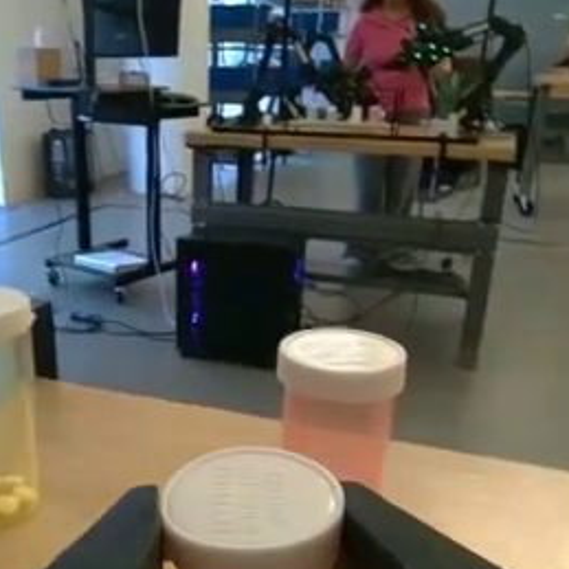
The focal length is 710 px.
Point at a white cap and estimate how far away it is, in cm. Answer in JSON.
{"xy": [251, 499], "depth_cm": 10.1}
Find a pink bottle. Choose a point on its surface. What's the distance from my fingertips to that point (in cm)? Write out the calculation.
Where the fingertips would meet: pixel (255, 512), depth ~ 10.9 cm
Pink bottle: pixel (339, 365), depth ~ 14.5 cm
Ahead = object depth - fingertip depth = 14.5 - 10.9 = 3.6 cm
Right of the fingertips ~ 2.1 cm
Down from the fingertips ~ -2.4 cm
Distance = sqrt(ahead**2 + right**2 + down**2) = sqrt(3.6**2 + 2.1**2 + (-2.4)**2) = 4.8 cm
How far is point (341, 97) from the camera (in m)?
2.89
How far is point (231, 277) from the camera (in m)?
2.67
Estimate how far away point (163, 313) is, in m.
3.27
